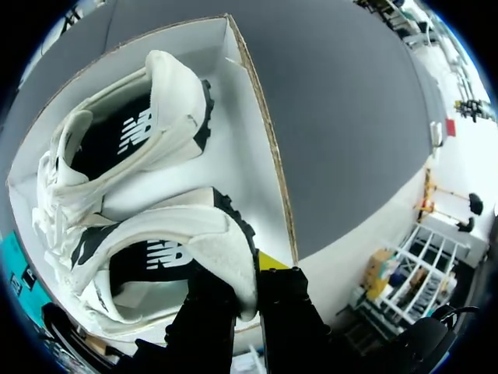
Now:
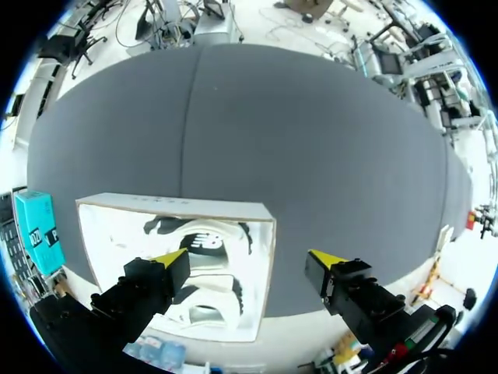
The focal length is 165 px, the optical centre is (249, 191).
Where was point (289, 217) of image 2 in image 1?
[259, 79]
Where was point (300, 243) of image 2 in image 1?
[293, 114]
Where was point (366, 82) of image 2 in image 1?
out of view
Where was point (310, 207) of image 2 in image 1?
[284, 65]
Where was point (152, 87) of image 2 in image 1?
out of view
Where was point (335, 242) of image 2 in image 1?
[337, 112]
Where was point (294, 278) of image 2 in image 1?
[308, 177]
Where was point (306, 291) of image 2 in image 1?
[332, 197]
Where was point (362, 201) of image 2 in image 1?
[343, 64]
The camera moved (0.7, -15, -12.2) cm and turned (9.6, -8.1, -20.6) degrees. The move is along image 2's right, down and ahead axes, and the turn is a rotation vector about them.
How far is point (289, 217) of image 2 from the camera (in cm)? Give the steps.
Match in image 1: (259, 79)
Lens distortion: too large to triangulate
Depth ≈ 31.6 cm
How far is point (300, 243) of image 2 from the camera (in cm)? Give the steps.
Match in image 1: (293, 114)
Lens distortion: too large to triangulate
Depth ≈ 32.5 cm
